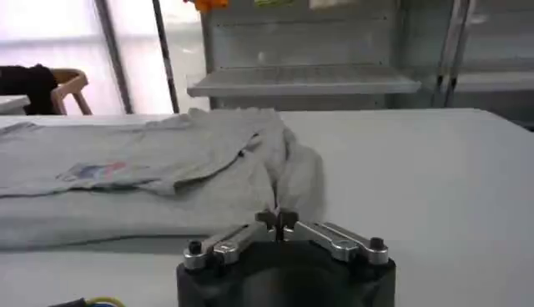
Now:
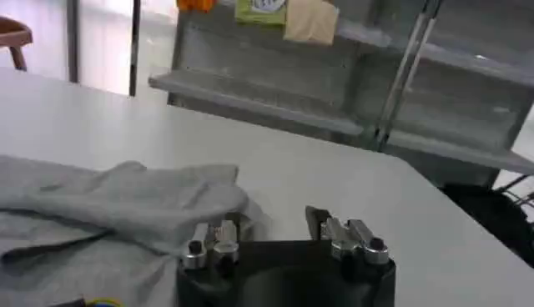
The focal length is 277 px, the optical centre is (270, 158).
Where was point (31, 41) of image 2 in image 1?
[87, 83]
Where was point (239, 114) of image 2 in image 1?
[283, 100]
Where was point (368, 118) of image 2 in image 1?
[426, 67]
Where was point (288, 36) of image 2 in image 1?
[315, 3]
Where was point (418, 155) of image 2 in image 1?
[498, 95]
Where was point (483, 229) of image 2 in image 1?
out of view
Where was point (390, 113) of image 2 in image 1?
[454, 56]
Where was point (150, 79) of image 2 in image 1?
[188, 89]
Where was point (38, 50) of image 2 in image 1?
[94, 88]
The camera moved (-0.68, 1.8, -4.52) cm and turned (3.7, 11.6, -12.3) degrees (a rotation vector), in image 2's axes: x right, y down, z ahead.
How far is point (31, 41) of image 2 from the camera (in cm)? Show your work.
Match in image 1: (87, 83)
Lens distortion: small
Corrected for the turn = (87, 83) rotated by (-3.7, -11.6, 12.3) degrees = (22, 42)
Disparity in x = 22 - 31 = -9 px, too small to triangulate
Depth ≈ 140.1 cm
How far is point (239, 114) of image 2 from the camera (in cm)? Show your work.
Match in image 1: (283, 100)
Lens distortion: small
Corrected for the turn = (283, 100) rotated by (-3.7, -11.6, 12.3) degrees = (237, 116)
Disparity in x = 237 - 239 = -2 px, too small to triangulate
Depth ≈ 146.4 cm
